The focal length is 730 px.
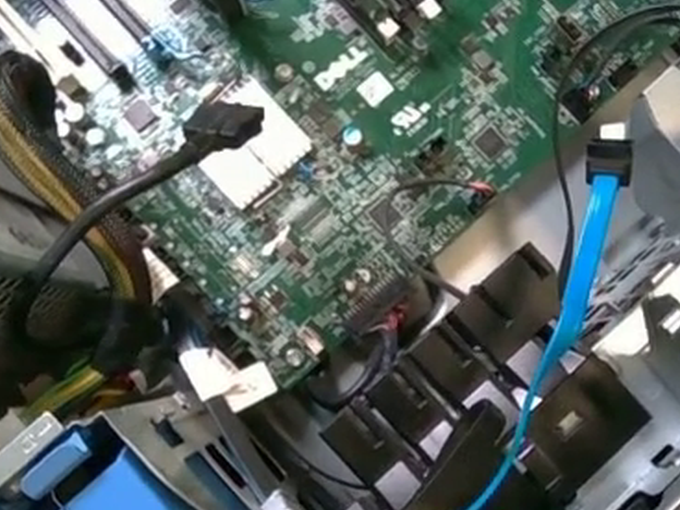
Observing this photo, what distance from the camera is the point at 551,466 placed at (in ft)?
0.76

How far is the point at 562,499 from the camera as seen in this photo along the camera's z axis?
0.23 m

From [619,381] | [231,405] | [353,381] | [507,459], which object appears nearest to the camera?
[507,459]

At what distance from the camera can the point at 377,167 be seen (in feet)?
1.10

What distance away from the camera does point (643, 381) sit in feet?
0.79

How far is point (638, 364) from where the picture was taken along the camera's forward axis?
242 mm

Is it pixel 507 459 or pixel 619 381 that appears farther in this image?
pixel 619 381

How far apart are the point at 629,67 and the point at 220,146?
19.9cm

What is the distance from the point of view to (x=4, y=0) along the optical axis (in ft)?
1.11

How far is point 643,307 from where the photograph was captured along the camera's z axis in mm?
203

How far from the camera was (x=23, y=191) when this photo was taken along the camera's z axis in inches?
12.40

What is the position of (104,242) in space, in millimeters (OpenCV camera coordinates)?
(-81, -4, 257)

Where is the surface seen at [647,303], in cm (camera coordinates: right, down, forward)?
(8.8, 1.4, 20.0)

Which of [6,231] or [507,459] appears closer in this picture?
[507,459]

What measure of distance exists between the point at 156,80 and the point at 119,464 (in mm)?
208

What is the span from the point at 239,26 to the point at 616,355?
8.81 inches

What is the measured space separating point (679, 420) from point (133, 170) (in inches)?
9.86

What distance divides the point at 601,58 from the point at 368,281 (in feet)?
0.50

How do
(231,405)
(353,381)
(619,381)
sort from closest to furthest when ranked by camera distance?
(619,381) → (231,405) → (353,381)

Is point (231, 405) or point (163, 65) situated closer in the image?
point (231, 405)

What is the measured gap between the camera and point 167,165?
0.816 ft

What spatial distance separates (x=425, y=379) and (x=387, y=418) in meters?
0.02

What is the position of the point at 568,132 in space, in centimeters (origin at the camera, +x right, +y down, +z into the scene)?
(10.7, -5.7, 33.8)
